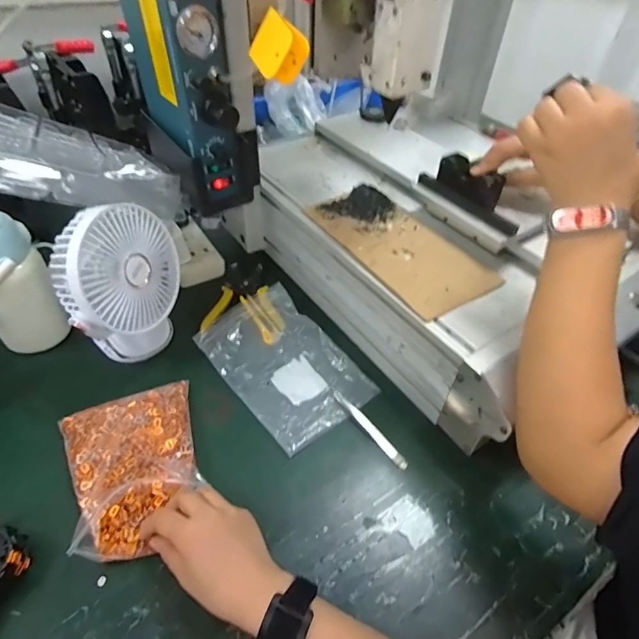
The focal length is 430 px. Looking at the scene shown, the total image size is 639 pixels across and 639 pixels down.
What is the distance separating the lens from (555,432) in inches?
13.32

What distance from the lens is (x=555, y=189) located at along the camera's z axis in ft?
1.20

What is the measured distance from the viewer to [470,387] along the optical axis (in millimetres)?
415

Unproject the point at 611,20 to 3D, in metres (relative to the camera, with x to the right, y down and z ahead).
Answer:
(0.992, -1.016, 1.452)

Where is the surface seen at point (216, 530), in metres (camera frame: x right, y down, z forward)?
(-0.088, 0.181, 0.366)

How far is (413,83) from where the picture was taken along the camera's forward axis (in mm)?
440

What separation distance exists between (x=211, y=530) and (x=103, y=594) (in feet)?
0.40

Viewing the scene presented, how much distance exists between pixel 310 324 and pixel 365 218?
0.16 m

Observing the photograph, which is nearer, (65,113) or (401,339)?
(401,339)

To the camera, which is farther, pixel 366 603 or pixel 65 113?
pixel 65 113

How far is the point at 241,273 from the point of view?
681 mm

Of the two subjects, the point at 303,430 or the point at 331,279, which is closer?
the point at 303,430

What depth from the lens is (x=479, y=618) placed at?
0.38 meters

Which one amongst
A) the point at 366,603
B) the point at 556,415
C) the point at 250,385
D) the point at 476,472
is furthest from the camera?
the point at 250,385

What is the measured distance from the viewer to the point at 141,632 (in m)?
0.36

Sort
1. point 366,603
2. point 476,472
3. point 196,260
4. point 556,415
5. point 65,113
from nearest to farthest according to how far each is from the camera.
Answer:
1. point 556,415
2. point 366,603
3. point 476,472
4. point 196,260
5. point 65,113

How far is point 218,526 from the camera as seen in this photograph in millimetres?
370

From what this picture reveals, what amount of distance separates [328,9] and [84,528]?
1.766ft

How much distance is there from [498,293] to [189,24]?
433mm

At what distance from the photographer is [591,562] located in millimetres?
415

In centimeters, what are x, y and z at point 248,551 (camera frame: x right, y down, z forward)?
(-5.9, 19.5, 35.9)

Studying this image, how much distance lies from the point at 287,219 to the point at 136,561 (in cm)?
44.1

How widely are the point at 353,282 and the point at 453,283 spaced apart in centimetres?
11.7
